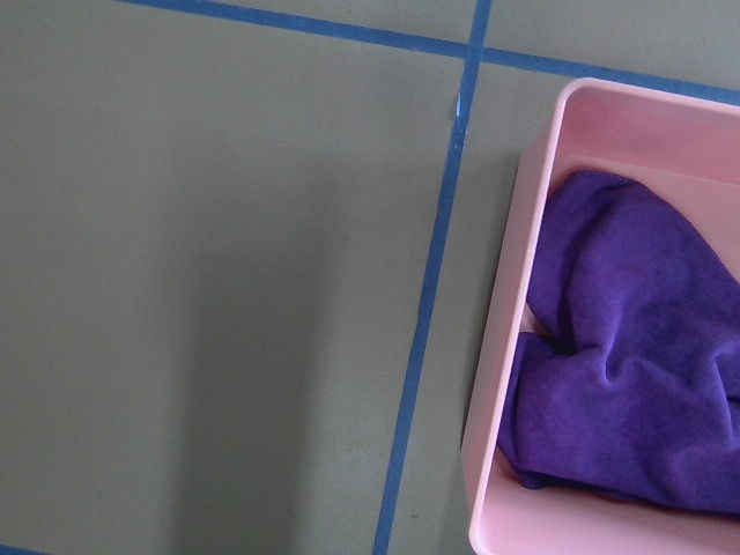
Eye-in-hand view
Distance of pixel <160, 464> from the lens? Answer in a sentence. Pixel <160, 464> is at a depth of 37.7 centimeters.
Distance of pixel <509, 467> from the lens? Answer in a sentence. Pixel <509, 467> is at a depth of 36.1 centimeters.
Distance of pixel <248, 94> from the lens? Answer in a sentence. Pixel <248, 94> is at a depth of 37.1 centimeters.
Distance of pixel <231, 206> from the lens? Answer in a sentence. Pixel <231, 206> is at a depth of 37.2 centimeters.
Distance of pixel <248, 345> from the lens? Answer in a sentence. Pixel <248, 345> is at a depth of 37.3 centimeters.
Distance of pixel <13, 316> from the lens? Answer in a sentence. Pixel <13, 316> is at a depth of 38.0 centimeters.
